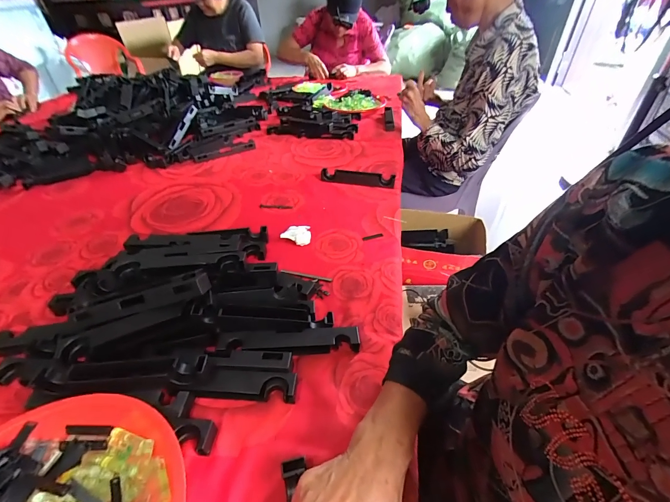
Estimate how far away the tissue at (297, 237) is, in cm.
64.6
